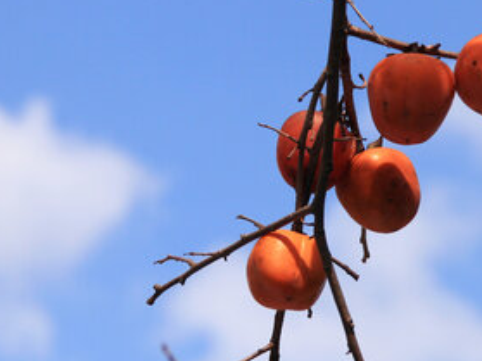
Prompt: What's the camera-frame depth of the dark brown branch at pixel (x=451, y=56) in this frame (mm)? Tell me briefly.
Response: 1095 millimetres.

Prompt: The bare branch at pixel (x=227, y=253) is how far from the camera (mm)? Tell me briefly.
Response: It's about 1041 millimetres away.

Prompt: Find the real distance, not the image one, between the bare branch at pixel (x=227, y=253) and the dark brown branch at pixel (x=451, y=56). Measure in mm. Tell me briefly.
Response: Approximately 241 millimetres.

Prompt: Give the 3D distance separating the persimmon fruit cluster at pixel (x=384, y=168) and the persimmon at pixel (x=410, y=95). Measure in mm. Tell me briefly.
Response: Straight line: 61 millimetres.

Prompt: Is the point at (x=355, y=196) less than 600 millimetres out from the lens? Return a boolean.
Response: False

